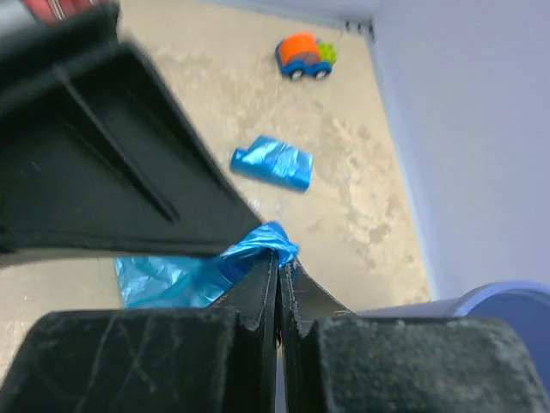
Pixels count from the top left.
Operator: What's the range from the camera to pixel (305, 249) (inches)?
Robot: 19.2 inches
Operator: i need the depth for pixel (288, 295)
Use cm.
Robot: 8.9 centimetres
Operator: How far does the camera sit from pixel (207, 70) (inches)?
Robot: 20.0 inches
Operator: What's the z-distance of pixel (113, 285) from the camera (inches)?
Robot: 15.0 inches
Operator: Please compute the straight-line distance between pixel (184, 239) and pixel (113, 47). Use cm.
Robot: 6.0 centimetres
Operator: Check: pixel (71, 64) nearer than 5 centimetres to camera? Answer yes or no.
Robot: no
